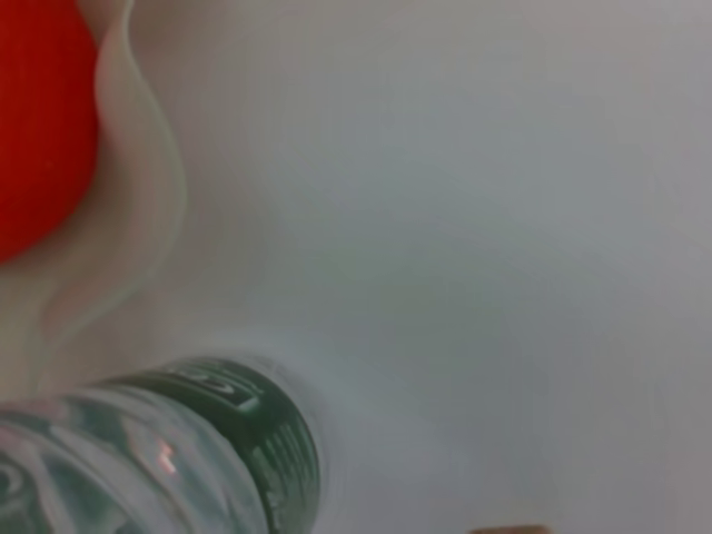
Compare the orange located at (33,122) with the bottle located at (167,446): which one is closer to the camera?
bottle
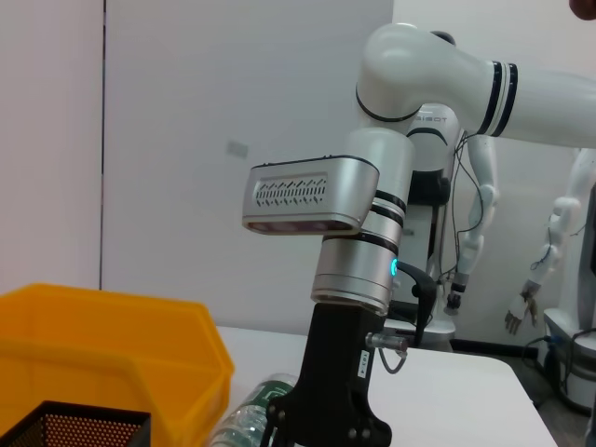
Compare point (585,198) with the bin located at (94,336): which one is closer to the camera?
bin located at (94,336)
